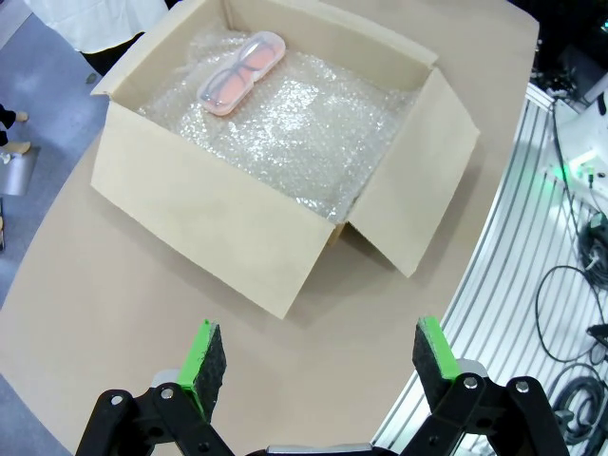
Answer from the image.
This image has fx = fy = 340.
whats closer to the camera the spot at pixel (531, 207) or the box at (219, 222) the box at (219, 222)
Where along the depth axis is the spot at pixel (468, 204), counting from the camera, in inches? 17.9in
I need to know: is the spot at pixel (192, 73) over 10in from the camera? yes
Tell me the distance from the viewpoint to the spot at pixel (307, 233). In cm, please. 34.9cm
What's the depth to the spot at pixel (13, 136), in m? 1.565m
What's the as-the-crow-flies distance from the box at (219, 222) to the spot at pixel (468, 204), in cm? 34.0cm
